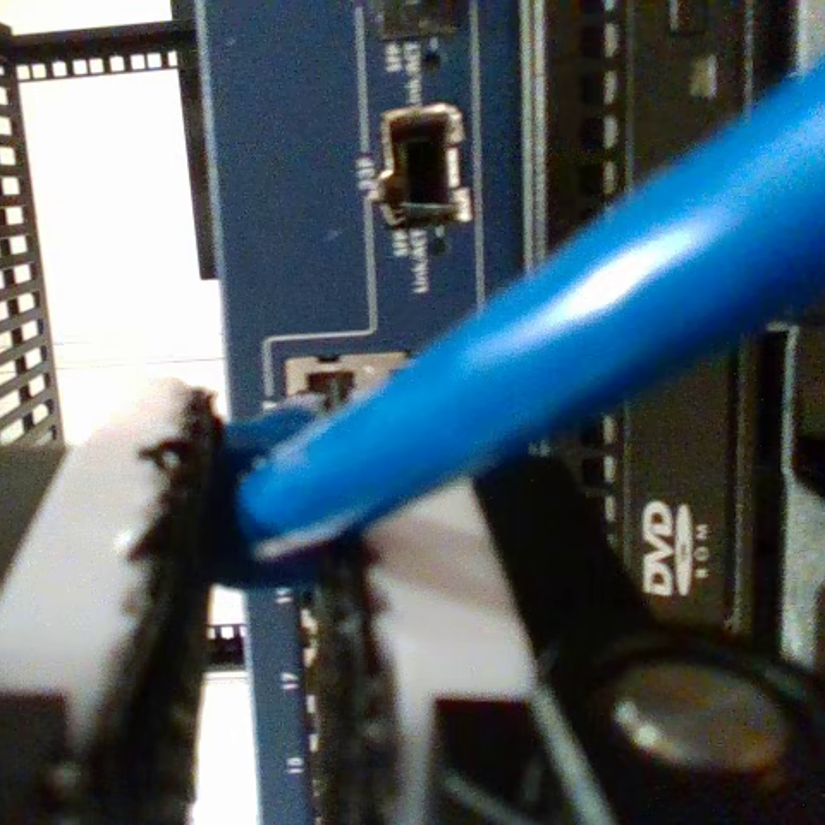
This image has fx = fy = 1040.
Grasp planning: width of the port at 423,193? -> 1.0 cm.
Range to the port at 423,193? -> 14.7 cm.
